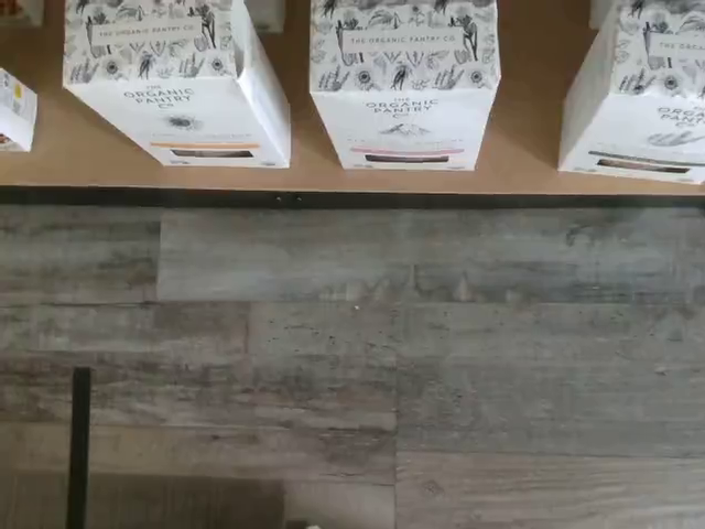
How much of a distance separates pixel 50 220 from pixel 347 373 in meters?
0.35

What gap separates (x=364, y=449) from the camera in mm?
638

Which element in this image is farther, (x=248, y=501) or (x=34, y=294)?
(x=34, y=294)

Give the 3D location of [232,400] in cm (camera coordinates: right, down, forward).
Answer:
(-12.8, 12.2, 65.8)

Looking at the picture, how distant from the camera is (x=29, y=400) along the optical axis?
677 millimetres

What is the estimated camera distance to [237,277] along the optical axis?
67.6cm

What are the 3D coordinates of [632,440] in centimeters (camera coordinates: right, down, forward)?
(25.0, 15.1, 61.8)

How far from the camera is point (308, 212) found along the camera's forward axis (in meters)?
0.68

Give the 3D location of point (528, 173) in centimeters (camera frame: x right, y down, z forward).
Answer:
(14.8, -9.2, 59.3)

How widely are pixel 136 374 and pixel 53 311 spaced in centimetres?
11.1

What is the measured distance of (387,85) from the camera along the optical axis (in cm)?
42.5

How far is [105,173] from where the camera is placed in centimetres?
62.6

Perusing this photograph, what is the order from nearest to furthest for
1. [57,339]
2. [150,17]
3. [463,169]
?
[150,17] < [463,169] < [57,339]

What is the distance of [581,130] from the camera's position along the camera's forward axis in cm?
49.3

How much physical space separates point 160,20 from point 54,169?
258mm

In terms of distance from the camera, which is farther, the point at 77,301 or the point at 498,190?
the point at 77,301

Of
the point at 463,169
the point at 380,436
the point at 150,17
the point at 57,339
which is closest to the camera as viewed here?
the point at 150,17

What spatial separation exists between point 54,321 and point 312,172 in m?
0.31

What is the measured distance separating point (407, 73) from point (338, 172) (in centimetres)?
19.5

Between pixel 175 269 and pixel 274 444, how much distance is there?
204 millimetres

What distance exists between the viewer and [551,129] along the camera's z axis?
593mm

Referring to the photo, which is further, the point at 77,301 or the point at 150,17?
the point at 77,301

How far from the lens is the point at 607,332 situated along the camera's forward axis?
63.4cm
